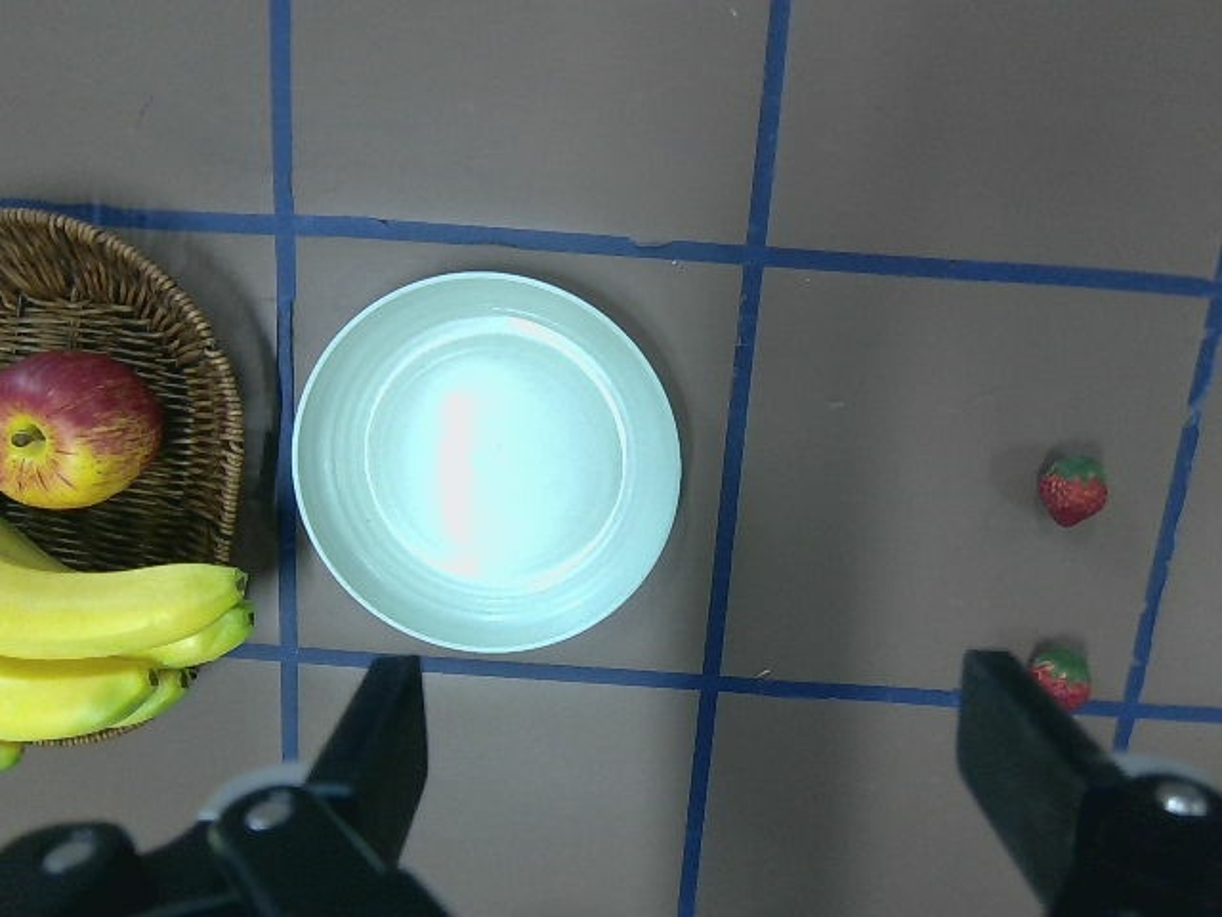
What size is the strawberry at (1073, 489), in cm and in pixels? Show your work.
Real span ≈ 3.3 cm
Opposite edges: (1057, 458), (1089, 517)
Span in the image = √((1089 − 1057)² + (517 − 458)²) = 67 px
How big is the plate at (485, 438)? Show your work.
Real span ≈ 19.7 cm
Opposite edges: (293, 461), (680, 461)
Span in the image = 680 − 293 = 387 px
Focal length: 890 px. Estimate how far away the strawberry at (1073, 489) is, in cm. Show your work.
Depth = focal length × real span ÷ span in the image = 890 × 3.3 ÷ 67 = 43.8 cm
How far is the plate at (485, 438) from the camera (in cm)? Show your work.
Depth = focal length × real span ÷ span in the image = 890 × 19.7 ÷ 387 = 45.3 cm
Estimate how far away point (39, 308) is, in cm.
45.8
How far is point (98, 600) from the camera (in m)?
0.396
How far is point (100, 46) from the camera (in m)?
0.434
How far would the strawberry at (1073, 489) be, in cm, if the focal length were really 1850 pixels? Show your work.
Depth = focal length × real span ÷ span in the image = 1850 × 3.3 ÷ 67 = 91.1 cm
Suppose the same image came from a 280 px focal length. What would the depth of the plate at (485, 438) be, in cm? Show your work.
Depth = focal length × real span ÷ span in the image = 280 × 19.7 ÷ 387 = 14.3 cm
